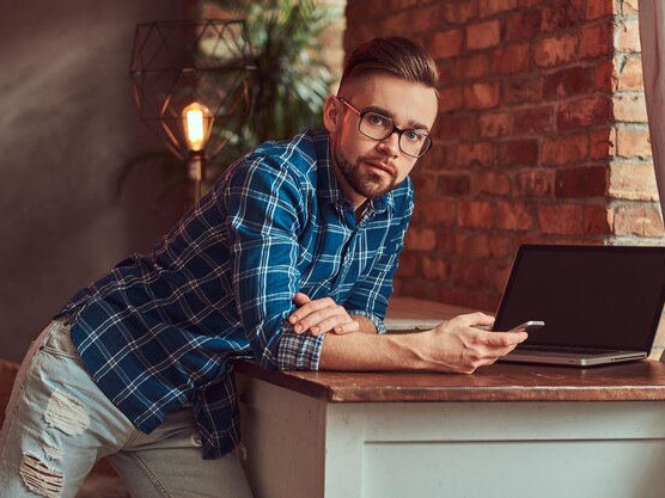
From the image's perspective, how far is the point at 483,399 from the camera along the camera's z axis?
186cm

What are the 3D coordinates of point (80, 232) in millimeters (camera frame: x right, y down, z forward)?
(-1212, -81, 5585)

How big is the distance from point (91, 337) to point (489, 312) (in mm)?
1420

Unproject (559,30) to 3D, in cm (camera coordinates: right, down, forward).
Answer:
(59, -57, 304)

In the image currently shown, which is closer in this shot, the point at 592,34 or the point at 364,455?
the point at 364,455

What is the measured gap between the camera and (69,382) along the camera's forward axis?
2240mm

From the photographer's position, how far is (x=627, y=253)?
97.1 inches

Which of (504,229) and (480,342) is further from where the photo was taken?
(504,229)

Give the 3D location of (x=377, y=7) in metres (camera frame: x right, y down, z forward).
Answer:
(0.16, -0.86, 4.11)

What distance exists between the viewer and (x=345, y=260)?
2.31 meters

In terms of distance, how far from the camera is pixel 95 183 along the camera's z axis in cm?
559

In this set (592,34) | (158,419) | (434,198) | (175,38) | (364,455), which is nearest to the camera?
(364,455)

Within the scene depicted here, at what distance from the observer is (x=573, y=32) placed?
9.75ft

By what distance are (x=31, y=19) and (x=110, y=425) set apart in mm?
3664

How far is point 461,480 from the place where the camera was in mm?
1948

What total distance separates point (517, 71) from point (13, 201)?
3.01 meters

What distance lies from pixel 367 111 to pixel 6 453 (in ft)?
3.17

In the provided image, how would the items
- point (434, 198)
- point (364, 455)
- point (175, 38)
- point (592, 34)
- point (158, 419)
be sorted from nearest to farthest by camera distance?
1. point (364, 455)
2. point (158, 419)
3. point (592, 34)
4. point (434, 198)
5. point (175, 38)

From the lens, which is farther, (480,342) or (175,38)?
(175,38)

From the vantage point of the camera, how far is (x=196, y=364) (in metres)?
2.20

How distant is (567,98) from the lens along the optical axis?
9.83 feet

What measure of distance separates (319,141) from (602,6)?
990 mm

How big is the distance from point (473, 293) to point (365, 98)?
4.55 feet
